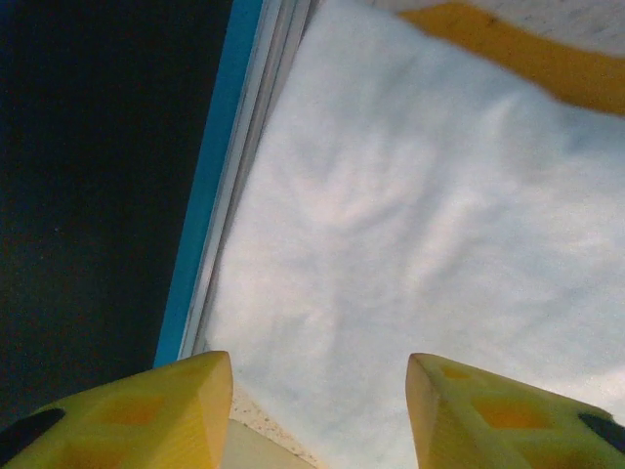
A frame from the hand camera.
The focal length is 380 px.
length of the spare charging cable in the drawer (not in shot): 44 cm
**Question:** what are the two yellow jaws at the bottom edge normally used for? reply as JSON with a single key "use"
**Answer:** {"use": "gripping and picking up objects"}

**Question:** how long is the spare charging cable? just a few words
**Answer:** 44 cm

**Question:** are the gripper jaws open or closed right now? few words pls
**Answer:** open, with a gap between

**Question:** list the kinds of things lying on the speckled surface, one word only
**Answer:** fabric

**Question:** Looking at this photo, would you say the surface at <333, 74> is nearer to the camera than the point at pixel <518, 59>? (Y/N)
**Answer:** Y

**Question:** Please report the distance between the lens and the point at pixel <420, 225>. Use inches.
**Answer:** 6.0

